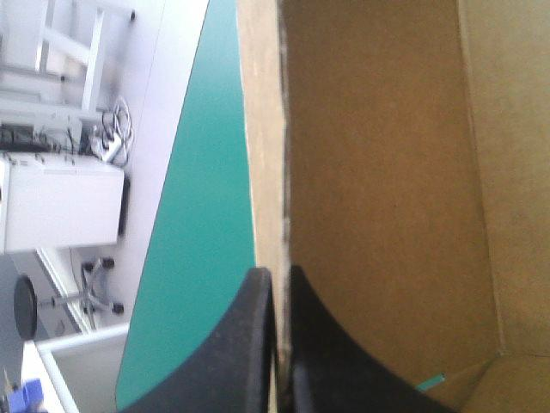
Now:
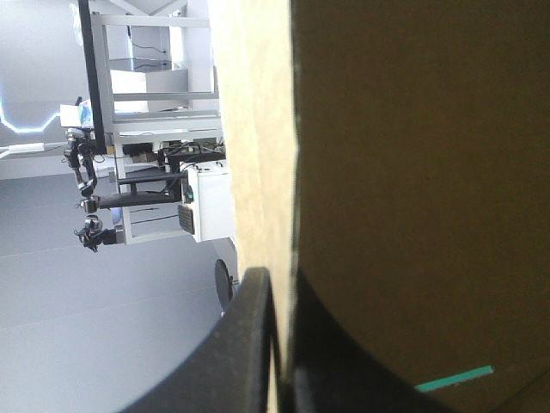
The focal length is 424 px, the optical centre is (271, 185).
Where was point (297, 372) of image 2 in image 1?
on the gripper
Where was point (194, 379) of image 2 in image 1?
on the gripper
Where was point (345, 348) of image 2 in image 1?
on the gripper
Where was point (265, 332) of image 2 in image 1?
on the gripper
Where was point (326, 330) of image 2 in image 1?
on the gripper
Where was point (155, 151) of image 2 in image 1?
out of view
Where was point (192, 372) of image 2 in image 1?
on the gripper
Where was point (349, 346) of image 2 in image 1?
on the gripper
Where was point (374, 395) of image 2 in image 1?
on the gripper
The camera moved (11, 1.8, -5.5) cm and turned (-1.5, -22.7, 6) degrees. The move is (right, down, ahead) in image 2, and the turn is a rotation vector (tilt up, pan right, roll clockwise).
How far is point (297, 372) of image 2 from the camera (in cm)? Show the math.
In image 1: it moves with the camera, so can't triangulate
Depth: about 7.0 cm
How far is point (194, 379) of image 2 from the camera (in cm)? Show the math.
In image 1: it moves with the camera, so can't triangulate
Depth: about 6.8 cm
